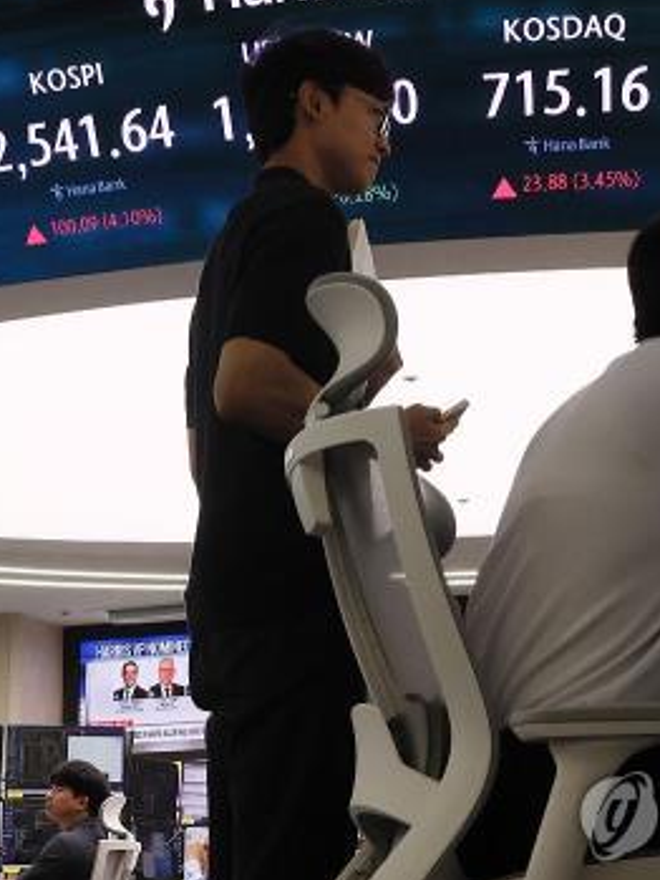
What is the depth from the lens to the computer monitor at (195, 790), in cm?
889.1
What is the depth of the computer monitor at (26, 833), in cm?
788.7
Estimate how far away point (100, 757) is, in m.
8.51
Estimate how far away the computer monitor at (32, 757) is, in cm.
811.7
